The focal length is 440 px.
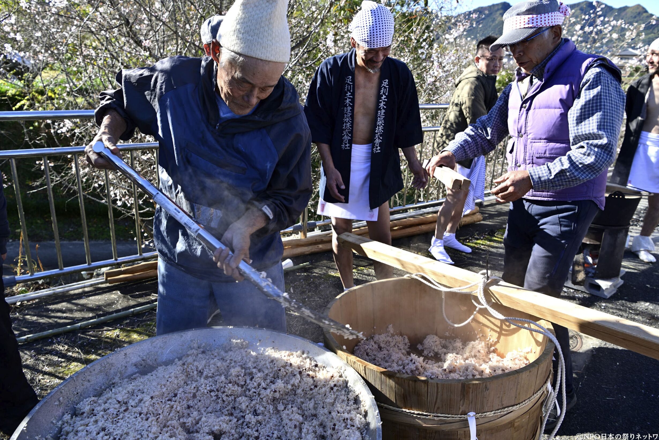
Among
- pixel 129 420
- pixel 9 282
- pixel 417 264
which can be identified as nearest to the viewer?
pixel 129 420

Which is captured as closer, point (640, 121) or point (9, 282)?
point (9, 282)

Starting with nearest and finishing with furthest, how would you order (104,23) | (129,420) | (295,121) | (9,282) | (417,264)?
(129,420)
(295,121)
(417,264)
(9,282)
(104,23)

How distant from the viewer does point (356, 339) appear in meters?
2.41

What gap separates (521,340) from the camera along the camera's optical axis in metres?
2.30

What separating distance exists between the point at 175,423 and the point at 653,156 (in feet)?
18.9

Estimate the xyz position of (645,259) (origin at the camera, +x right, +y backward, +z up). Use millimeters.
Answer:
(3819, -5269, -479)

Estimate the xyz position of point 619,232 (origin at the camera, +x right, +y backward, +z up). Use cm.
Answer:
(292, -439, -13)

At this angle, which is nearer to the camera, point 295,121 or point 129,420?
point 129,420

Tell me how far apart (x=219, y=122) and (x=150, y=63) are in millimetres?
3983

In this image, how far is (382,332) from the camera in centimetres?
268

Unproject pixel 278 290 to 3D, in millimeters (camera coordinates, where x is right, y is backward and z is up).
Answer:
(-198, -1724, -276)

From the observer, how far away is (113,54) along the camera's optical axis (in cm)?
522

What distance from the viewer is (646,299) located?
4353mm

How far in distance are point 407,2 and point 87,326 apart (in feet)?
22.6

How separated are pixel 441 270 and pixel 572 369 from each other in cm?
161

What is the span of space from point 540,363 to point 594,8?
46.2 feet

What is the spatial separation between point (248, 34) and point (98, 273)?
172 inches

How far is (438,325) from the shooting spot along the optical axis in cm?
272

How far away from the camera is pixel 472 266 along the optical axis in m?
4.97

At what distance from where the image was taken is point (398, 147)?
150 inches

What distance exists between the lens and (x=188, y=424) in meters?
1.48

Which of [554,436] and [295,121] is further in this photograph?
[554,436]
